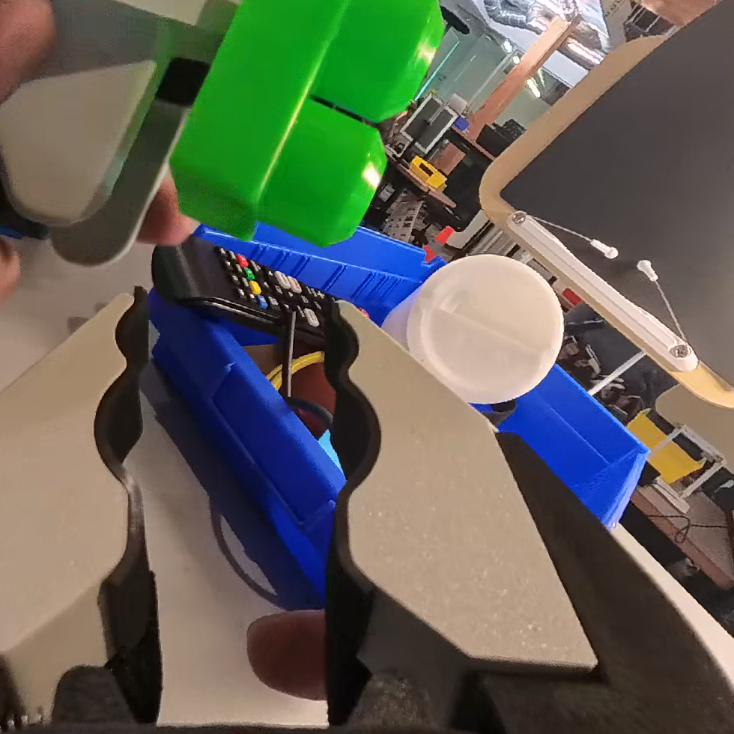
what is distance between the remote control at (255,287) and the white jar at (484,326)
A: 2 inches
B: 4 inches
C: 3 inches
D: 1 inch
B: 4 inches
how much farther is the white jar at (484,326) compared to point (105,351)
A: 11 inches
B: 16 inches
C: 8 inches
C: 8 inches
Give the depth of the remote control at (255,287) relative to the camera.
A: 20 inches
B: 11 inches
B: 11 inches
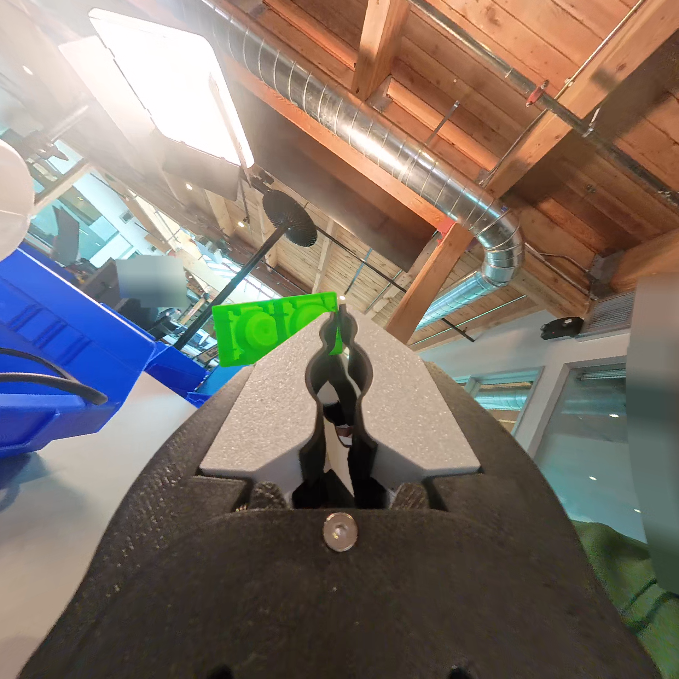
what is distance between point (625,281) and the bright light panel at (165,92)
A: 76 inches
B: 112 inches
B: 112 inches
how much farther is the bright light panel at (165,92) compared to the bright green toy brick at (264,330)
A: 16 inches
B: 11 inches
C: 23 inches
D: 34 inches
A: 16 inches
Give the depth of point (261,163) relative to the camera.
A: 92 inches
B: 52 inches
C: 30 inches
A: 92 inches
